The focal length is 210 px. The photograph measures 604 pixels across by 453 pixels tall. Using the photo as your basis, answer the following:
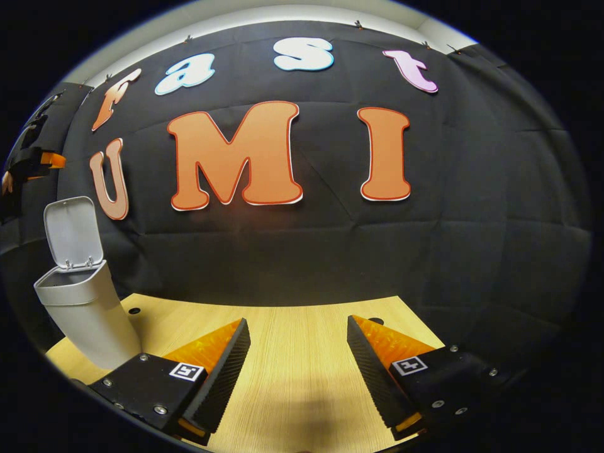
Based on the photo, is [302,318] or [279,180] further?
[302,318]

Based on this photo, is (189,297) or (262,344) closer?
(262,344)

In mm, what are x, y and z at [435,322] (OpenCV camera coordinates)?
(613, 480, 662)

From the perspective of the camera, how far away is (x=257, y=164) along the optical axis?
1.576ft

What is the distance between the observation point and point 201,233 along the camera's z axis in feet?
1.711

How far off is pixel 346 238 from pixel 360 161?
0.246m

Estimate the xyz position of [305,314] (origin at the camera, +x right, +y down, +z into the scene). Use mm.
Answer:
(14, 312, 573)

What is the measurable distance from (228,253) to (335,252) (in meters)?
0.308

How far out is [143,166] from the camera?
1.470 feet

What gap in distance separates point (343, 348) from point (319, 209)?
419mm

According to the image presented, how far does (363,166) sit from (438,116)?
40.5cm

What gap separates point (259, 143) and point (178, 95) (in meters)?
0.358

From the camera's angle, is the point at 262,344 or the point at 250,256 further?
the point at 250,256

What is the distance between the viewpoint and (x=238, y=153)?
0.467m

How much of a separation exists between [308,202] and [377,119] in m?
0.351

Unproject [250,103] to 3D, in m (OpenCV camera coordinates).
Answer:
(-0.133, -0.384, 0.441)

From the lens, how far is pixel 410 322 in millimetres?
482

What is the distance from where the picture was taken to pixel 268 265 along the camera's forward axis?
0.564m

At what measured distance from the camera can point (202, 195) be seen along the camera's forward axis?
48.9cm

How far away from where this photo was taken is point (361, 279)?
60.6cm

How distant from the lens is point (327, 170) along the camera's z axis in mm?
505
